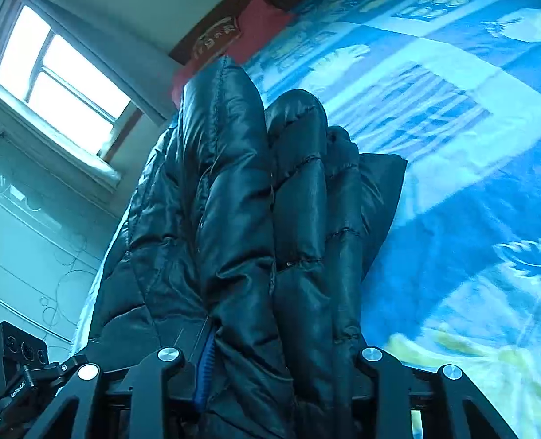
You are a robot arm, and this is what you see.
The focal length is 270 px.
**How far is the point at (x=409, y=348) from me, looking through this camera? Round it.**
0.1 m

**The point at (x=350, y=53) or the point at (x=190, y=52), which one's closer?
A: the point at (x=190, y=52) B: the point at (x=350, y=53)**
B

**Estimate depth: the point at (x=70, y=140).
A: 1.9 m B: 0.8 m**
A

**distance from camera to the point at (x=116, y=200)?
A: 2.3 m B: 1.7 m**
A

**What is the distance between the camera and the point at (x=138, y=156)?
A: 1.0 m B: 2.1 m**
B

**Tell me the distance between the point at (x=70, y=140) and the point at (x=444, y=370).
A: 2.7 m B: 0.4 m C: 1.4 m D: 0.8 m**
A

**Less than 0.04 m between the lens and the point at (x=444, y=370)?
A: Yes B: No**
B

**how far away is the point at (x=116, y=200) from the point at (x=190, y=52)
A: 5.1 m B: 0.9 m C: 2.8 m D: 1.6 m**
D

